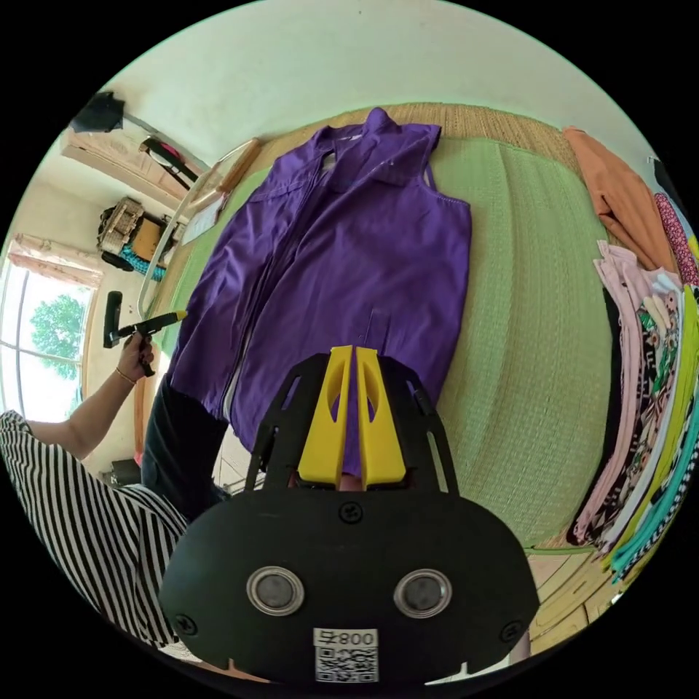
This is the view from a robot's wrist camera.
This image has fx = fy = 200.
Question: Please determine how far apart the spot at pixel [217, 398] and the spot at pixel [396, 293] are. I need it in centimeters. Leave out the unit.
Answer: 39.7

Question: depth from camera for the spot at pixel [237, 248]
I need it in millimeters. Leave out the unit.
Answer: 433

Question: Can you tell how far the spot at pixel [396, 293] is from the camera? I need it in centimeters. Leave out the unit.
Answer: 26.6

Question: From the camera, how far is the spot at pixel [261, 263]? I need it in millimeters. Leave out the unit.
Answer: 379

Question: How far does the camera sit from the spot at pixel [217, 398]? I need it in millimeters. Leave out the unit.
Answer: 367

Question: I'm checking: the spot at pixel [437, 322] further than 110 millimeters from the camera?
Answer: Yes.

